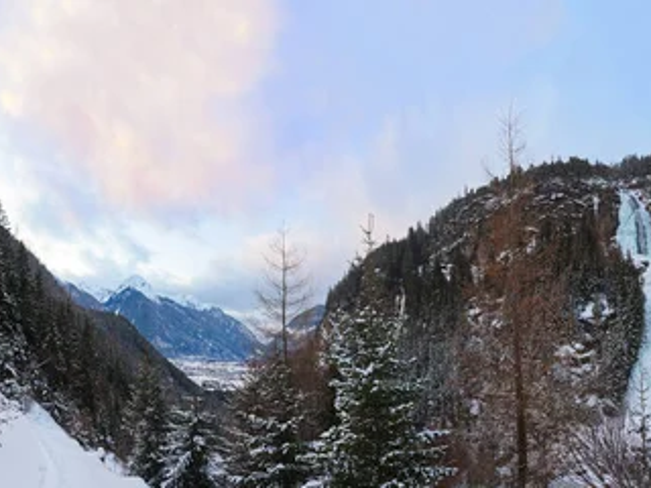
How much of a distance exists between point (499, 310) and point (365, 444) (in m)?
4.76

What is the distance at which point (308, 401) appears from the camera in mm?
16982

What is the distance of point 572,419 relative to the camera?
8902mm

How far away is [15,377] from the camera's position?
3093 centimetres

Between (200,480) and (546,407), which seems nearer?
(546,407)

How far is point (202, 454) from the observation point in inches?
843

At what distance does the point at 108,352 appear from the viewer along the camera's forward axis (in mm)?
75503

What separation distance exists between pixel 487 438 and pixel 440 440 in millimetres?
2445

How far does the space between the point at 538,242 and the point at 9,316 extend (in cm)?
4352

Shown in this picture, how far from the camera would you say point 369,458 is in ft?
40.8

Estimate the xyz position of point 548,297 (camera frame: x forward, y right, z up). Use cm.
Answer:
(918, 372, -90)

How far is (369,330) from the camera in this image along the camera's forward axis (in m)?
13.4

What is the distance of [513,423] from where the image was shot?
9.50 m

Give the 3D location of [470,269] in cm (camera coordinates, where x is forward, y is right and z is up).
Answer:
(1009, 262, -45)

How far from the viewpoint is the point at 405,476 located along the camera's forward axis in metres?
12.3

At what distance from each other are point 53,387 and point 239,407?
3029 centimetres

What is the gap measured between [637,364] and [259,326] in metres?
50.1

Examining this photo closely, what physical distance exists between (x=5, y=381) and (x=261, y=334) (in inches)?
595

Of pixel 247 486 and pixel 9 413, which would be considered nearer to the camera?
pixel 9 413

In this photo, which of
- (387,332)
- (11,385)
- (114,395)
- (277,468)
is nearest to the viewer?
(387,332)

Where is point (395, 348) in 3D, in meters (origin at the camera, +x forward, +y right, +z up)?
(13.46, 1.68, -2.44)

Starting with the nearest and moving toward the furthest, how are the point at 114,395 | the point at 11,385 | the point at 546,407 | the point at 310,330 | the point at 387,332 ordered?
the point at 546,407
the point at 387,332
the point at 310,330
the point at 11,385
the point at 114,395

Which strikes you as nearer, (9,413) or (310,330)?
(9,413)
